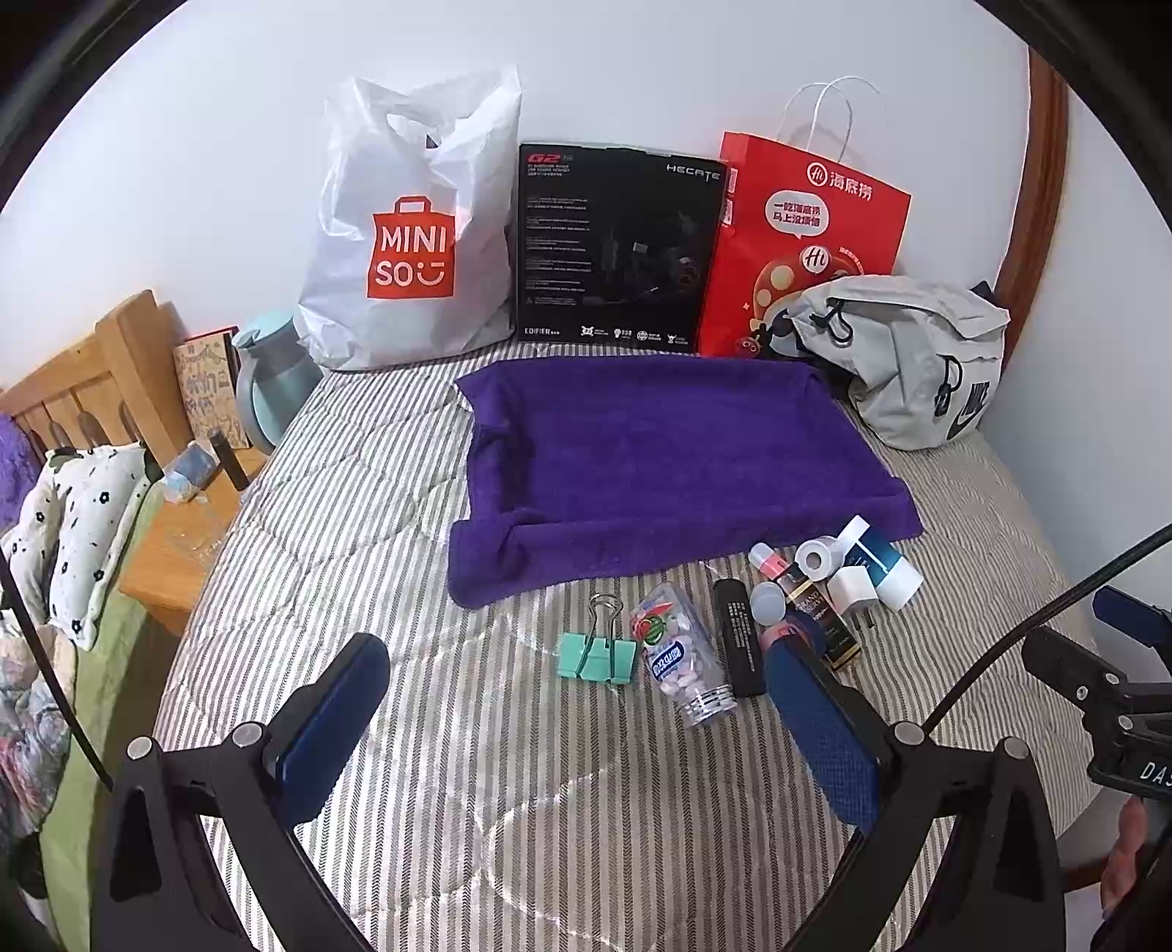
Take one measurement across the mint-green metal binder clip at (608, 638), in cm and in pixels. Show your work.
True size ≈ 4.1 cm
Edge pixels: (563, 632), (635, 642)
Apparent size = √((635 − 563)² + (642 − 632)²) = 73 px
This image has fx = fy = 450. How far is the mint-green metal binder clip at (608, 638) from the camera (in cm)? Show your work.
Depth = focal length × true size ÷ apparent size = 450 × 4.1 ÷ 73 = 25.3 cm
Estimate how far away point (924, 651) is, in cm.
25.1
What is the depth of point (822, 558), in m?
0.27
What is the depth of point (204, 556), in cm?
45.1
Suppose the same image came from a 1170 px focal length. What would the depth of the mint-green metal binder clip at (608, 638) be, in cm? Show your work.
Depth = focal length × true size ÷ apparent size = 1170 × 4.1 ÷ 73 = 65.7 cm
